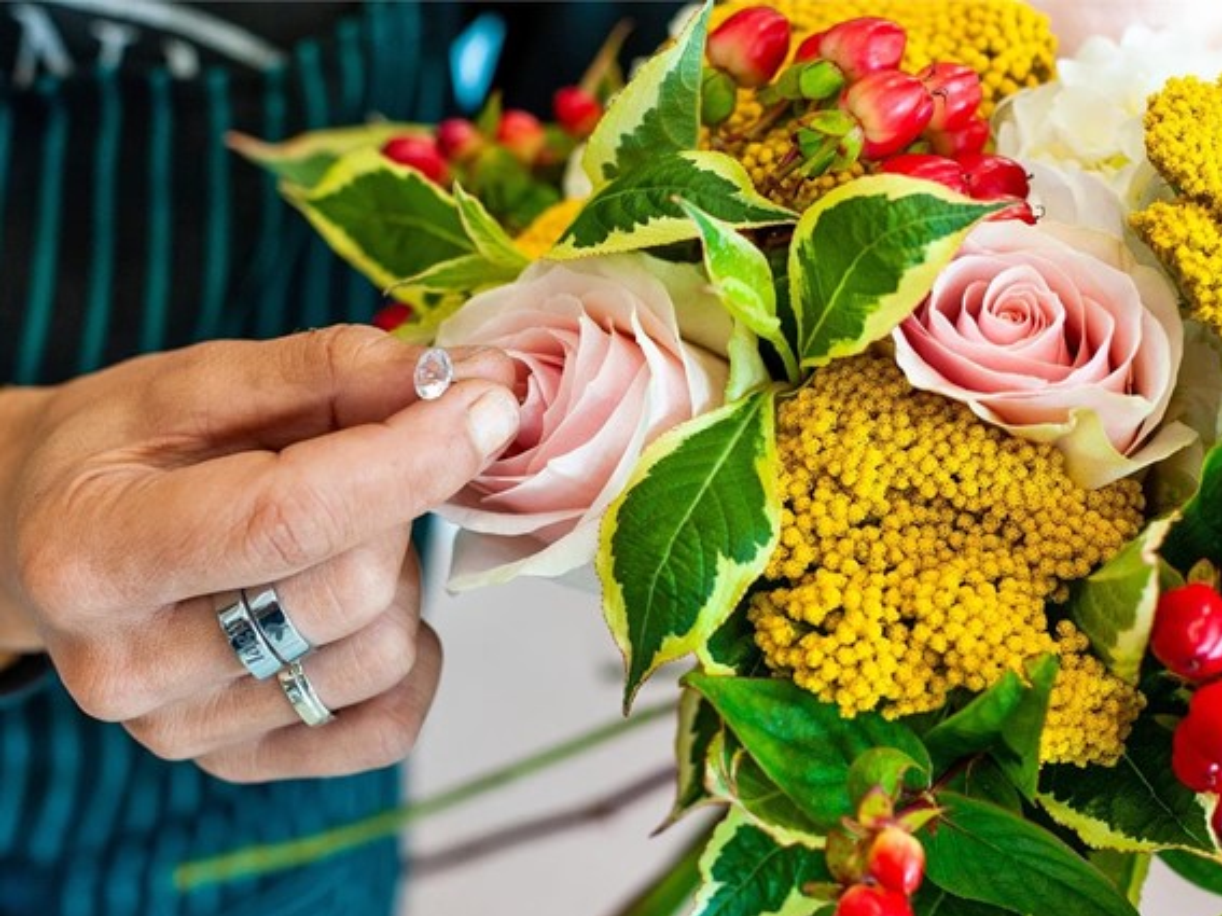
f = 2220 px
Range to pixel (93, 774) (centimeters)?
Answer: It's roughly 65.4 centimeters from the lens.
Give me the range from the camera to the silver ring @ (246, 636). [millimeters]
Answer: About 441 millimeters.
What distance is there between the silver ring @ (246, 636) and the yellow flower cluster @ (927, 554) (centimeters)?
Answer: The distance is about 14.0 centimeters.
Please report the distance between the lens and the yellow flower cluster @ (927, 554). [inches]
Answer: 15.4 inches.
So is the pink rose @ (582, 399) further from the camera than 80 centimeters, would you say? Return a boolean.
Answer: False
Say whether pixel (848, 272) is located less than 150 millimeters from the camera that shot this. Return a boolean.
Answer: False
